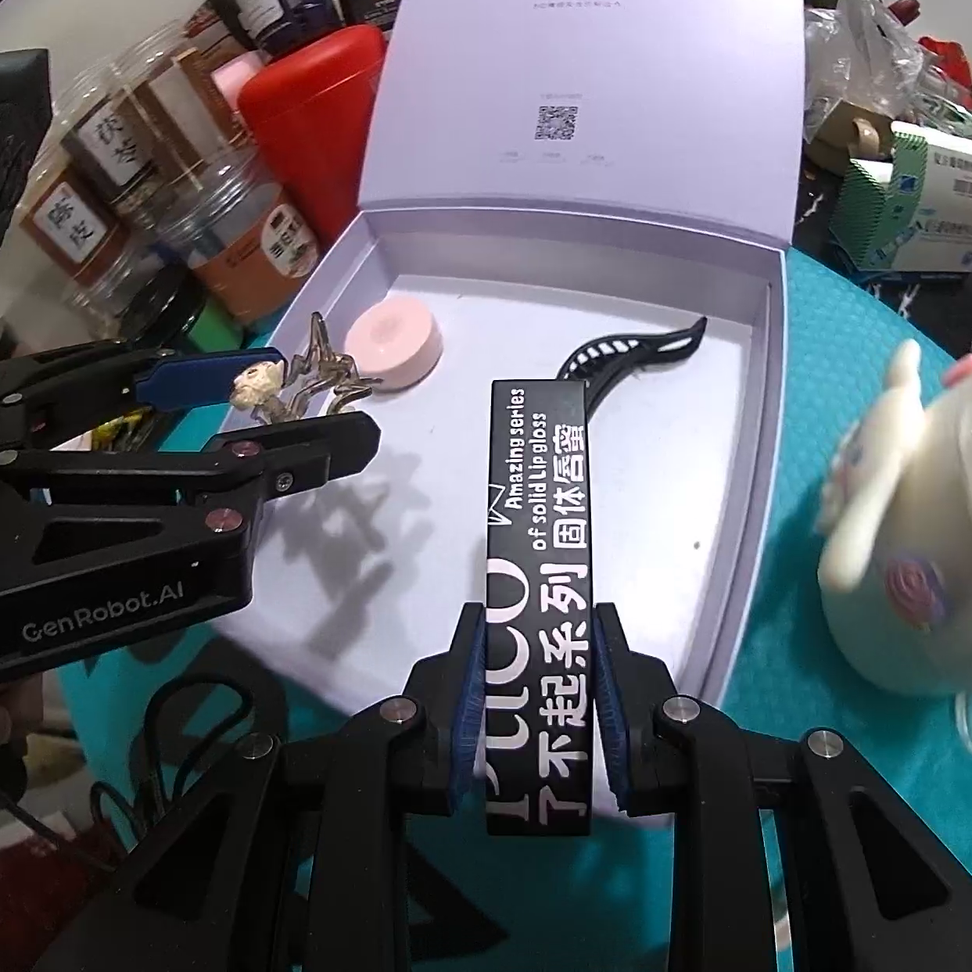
The breadth of the black lip-gloss carton is about 2.5 centimeters.
The 3D distance between the teal mat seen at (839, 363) and the black lip-gloss carton seen at (542, 550) comes to 19.3 centimeters.
